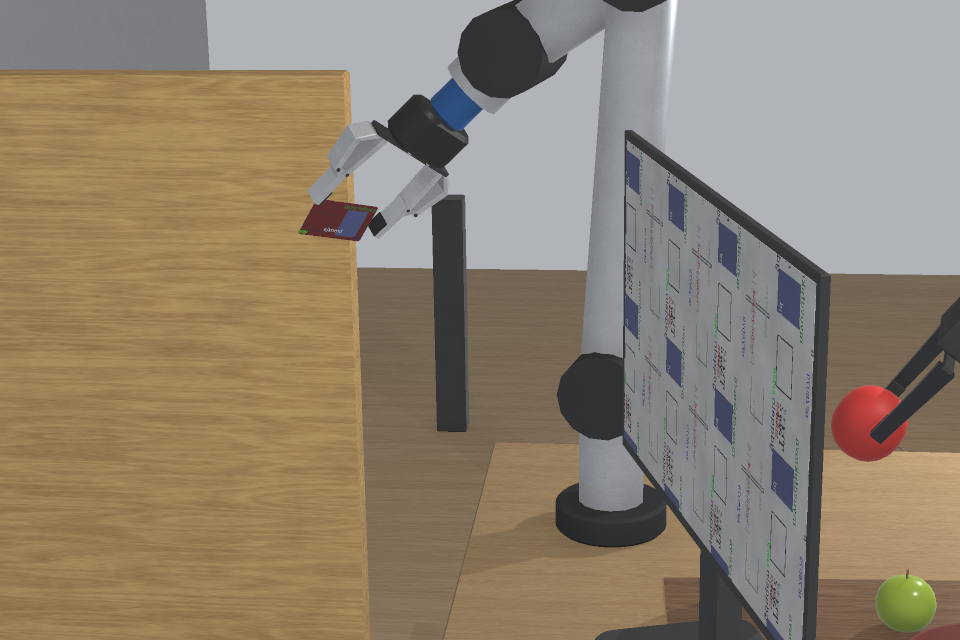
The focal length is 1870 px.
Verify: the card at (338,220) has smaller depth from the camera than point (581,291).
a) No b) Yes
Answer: b
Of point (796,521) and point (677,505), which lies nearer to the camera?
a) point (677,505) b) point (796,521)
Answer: b
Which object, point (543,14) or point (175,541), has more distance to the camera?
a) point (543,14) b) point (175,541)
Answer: b
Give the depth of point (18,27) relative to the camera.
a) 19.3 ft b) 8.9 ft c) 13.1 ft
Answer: a
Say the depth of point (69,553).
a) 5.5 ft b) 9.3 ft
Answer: b
